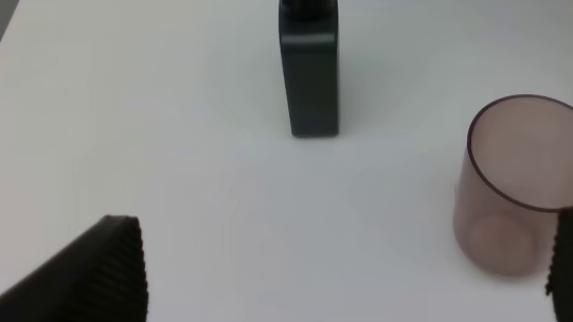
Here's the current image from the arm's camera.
(1) Range to the mauve cup at <532, 182>?
Solution: about 36.4 cm
(2) Tell me whether the jaws would still fall short of the dark green pump bottle at <306, 46> once pushed 60 cm along their axis. (Y/N)
Solution: N
(3) Sideways distance, fingertips to the mauve cup at <532, 182>?
Solution: right by 11.1 cm
